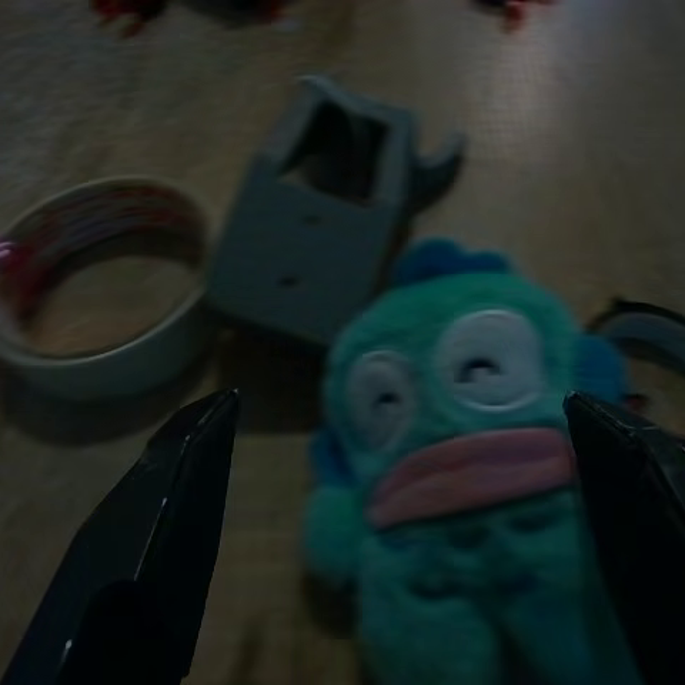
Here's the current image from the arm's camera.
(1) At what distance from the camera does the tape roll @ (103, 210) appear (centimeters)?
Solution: 21.8 centimeters
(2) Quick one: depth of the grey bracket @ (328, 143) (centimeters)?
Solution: 20.2 centimeters
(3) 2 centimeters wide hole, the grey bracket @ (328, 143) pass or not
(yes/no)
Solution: no
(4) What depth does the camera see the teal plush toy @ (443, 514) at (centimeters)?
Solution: 11.7 centimeters
